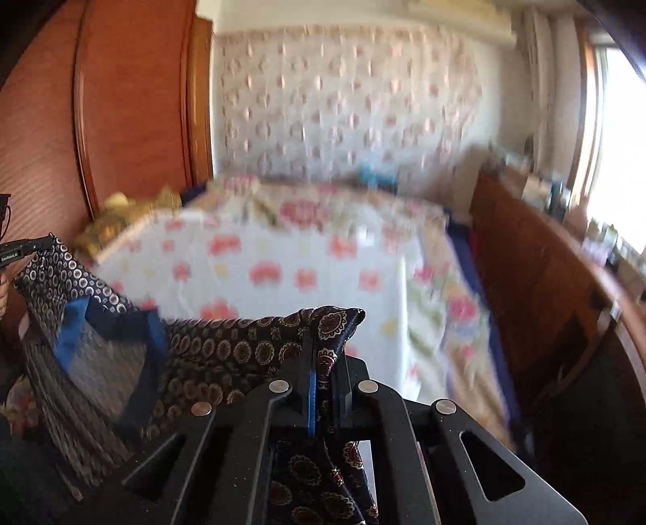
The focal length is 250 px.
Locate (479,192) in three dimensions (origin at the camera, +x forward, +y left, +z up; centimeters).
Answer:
(162.2, -121.2, 56.0)

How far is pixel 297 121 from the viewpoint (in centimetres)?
173.7

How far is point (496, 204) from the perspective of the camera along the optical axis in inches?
52.67

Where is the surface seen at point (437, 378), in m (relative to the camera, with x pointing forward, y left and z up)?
(0.459, -0.249, -0.249)

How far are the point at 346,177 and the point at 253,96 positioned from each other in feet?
3.42

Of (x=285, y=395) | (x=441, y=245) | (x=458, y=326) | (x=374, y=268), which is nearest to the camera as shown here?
(x=285, y=395)

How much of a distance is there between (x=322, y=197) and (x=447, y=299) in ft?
2.60

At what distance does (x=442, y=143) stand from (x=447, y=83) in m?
0.49

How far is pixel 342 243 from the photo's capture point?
1.273 ft

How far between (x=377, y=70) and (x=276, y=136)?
3.129ft

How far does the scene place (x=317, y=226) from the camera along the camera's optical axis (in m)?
0.96

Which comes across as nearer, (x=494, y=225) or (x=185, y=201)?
(x=185, y=201)

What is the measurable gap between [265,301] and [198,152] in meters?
2.13

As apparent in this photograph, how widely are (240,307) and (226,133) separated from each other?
2.16 meters

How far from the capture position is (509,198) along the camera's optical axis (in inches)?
46.34

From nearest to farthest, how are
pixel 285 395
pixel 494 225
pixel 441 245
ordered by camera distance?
pixel 285 395
pixel 441 245
pixel 494 225

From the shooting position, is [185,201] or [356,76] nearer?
[185,201]

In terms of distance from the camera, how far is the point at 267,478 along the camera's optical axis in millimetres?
41

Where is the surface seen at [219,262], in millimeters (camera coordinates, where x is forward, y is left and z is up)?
(333, 145, 0)

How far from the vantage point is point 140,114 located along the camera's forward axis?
2.433 ft

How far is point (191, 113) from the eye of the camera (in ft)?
3.49

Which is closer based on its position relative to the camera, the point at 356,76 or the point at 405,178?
the point at 356,76

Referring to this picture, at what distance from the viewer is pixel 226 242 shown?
0.38 metres
